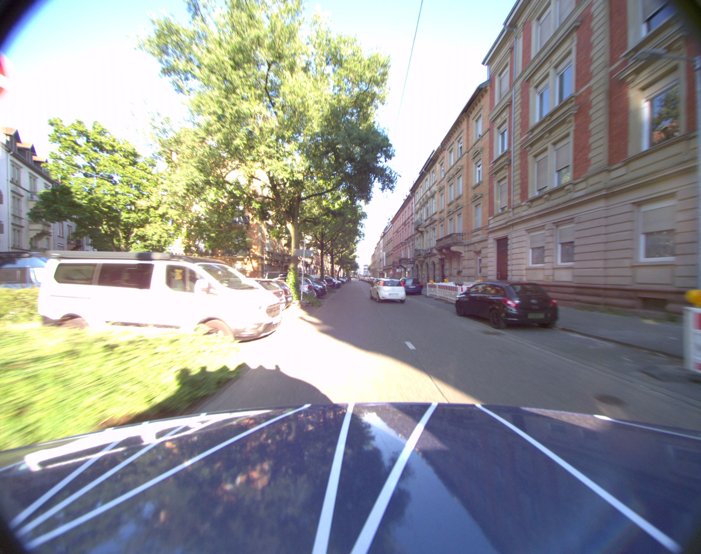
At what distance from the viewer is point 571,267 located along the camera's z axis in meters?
11.0

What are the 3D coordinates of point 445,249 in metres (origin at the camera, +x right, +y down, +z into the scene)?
(8.63, -2.75, 22.69)

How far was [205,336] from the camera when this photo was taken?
4.73 metres

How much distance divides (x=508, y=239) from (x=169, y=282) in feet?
57.3

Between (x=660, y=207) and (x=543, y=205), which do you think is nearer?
(x=660, y=207)

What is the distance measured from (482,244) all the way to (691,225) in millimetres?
11298

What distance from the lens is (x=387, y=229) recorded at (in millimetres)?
69344

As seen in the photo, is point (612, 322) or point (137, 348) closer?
point (137, 348)

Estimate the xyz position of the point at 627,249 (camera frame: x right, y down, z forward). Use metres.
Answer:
(9.53, -1.04, 8.50)

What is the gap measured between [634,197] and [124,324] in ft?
49.2

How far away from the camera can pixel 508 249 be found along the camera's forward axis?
14962mm

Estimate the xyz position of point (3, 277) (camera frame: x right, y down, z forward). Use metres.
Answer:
(-13.93, -0.07, 9.85)

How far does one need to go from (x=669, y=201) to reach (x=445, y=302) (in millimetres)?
9977

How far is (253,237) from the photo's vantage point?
26.9 metres

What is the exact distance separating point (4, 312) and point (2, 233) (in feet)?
92.4

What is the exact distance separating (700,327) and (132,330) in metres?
9.67

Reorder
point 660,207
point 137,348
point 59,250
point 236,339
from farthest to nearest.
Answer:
point 59,250 > point 660,207 > point 236,339 > point 137,348

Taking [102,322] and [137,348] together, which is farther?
[102,322]

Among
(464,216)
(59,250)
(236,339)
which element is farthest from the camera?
(59,250)

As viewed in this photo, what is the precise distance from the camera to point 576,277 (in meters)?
10.3

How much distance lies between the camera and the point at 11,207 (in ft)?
88.9

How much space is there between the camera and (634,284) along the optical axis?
27.5 feet

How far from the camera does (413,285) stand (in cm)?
2120
